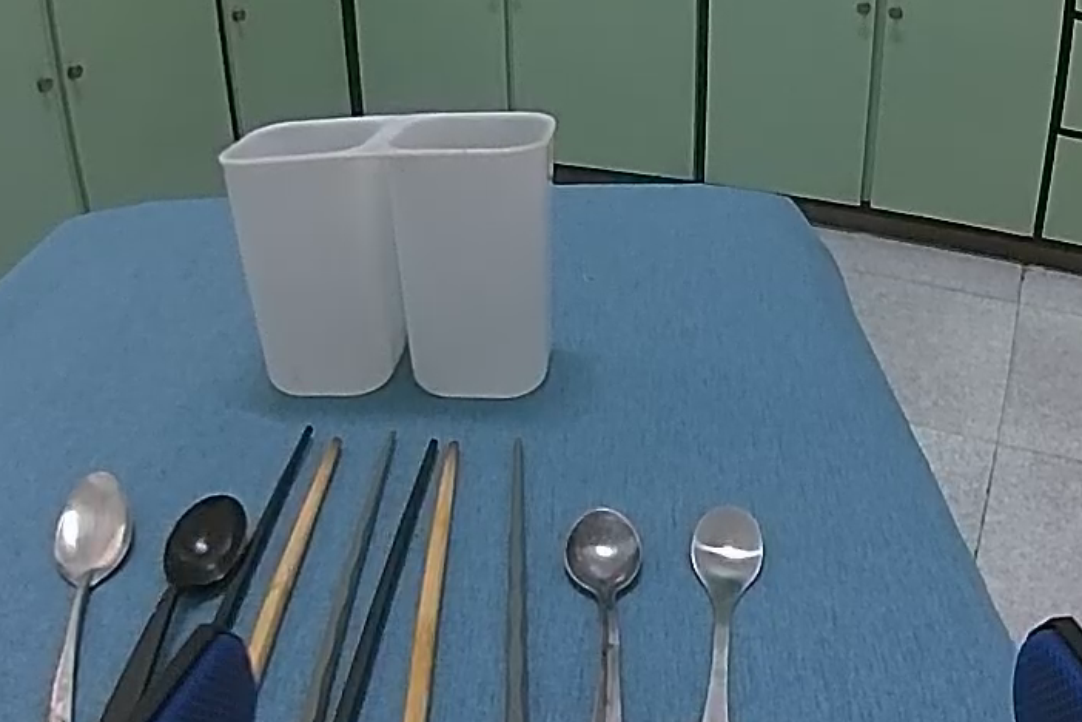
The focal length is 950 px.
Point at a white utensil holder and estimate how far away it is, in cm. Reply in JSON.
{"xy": [466, 173], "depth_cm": 39.2}
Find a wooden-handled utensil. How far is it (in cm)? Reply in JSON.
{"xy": [441, 522], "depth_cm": 36.2}
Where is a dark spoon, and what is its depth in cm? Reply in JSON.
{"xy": [210, 536], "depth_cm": 33.5}
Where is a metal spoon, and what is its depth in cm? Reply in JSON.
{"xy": [603, 549], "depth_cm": 34.5}
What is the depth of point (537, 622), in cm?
32.2
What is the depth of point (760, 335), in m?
0.50
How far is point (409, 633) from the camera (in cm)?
31.5
